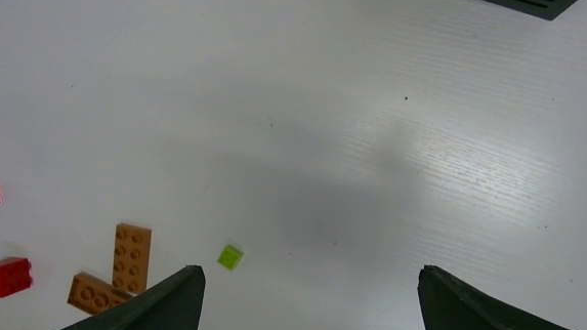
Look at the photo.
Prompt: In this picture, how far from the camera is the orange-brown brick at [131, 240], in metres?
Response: about 0.370 m

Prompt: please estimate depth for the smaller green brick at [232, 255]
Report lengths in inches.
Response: about 14.1 in

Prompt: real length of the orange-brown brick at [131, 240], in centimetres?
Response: about 6.4 cm

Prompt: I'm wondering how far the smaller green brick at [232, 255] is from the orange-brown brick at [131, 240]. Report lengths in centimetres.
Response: about 9.7 cm

